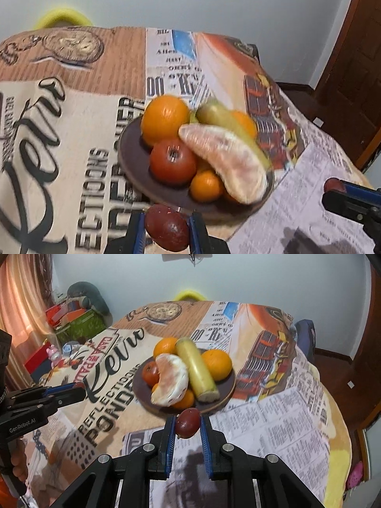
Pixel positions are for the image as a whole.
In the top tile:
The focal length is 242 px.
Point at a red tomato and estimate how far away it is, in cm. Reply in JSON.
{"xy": [173, 161], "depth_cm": 23.4}
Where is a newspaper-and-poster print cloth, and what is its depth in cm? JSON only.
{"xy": [31, 149], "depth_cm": 24.2}
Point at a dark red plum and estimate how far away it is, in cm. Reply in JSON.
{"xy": [168, 228], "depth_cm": 10.8}
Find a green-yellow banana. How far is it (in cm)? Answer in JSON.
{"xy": [217, 115], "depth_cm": 25.3}
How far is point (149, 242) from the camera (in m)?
0.208
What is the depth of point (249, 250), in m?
0.215
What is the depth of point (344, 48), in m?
1.479
